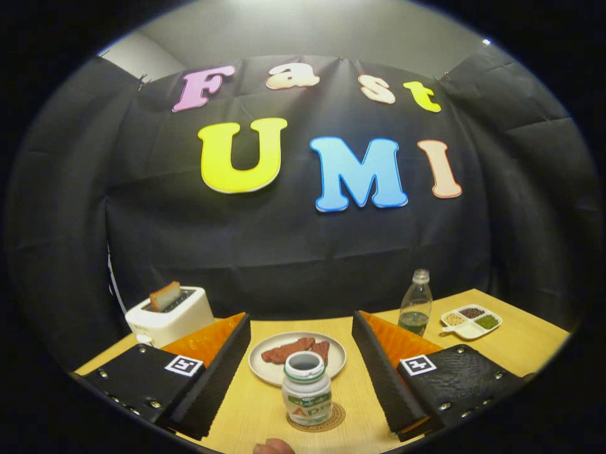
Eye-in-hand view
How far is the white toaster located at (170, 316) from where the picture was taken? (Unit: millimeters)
~262 mm.
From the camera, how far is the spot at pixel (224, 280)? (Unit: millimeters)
~577 mm.
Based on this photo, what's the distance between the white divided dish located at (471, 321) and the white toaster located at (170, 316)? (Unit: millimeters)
~675 mm.
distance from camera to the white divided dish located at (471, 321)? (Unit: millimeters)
~346 mm.
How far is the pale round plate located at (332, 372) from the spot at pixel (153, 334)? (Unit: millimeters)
~324 mm.
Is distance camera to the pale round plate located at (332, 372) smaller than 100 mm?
No.
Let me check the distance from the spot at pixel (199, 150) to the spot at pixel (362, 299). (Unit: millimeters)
~777 mm.
